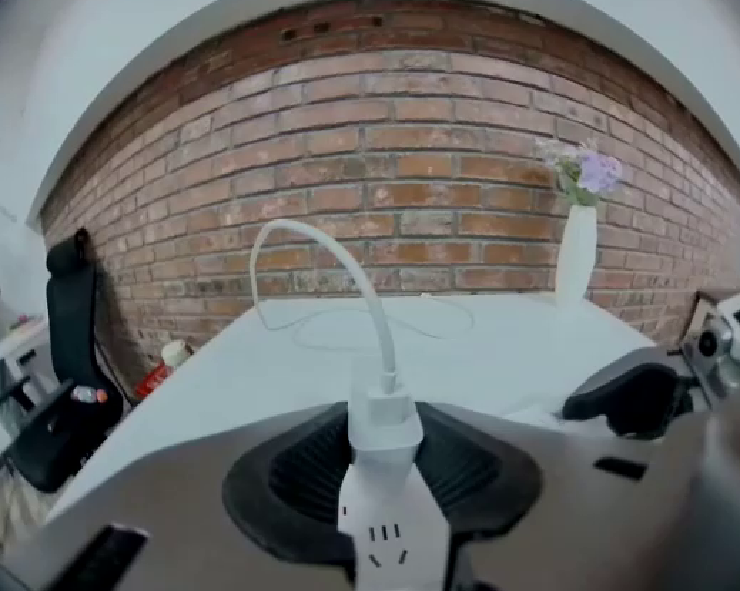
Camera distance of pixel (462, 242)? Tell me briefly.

Its depth is about 422 millimetres.

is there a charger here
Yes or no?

Yes

